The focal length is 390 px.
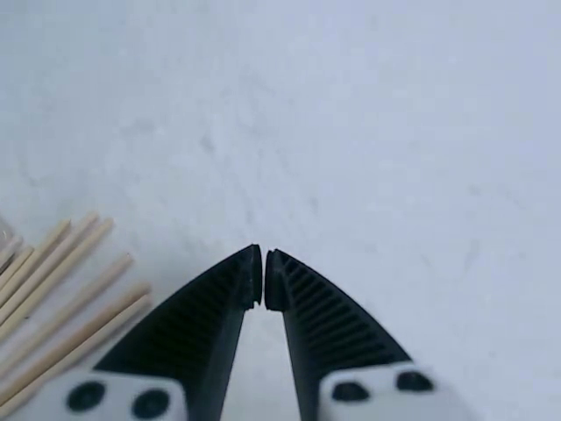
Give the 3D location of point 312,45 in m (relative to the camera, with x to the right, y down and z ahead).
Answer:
(0.014, -0.096, 0.230)

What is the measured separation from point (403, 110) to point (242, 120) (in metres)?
0.090

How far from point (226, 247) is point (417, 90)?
13.5 cm

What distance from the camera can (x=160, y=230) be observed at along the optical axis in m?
0.218

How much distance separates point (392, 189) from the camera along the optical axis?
20.9cm

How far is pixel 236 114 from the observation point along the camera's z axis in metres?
0.227

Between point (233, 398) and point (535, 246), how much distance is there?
0.167m

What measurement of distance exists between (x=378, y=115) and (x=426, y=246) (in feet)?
0.246

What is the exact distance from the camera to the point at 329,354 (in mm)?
89

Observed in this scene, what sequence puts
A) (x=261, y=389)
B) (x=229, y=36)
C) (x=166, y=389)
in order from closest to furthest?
(x=166, y=389)
(x=261, y=389)
(x=229, y=36)

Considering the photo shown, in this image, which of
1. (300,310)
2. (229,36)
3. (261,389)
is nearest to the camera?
(300,310)

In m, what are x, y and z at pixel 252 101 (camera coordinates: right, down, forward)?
(-0.020, -0.063, 0.227)

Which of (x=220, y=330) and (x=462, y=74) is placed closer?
(x=220, y=330)

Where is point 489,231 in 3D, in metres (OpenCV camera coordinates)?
(0.101, 0.010, 0.200)

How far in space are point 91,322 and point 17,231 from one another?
0.072m

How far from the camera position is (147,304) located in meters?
0.209

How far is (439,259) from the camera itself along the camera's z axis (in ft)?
0.655

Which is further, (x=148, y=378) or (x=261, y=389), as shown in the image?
(x=261, y=389)

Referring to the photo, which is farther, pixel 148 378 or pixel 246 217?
pixel 246 217

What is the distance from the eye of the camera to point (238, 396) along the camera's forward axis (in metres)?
0.196

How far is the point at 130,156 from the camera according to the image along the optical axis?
0.749 feet

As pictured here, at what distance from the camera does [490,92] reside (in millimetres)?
213

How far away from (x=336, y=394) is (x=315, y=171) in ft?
0.493
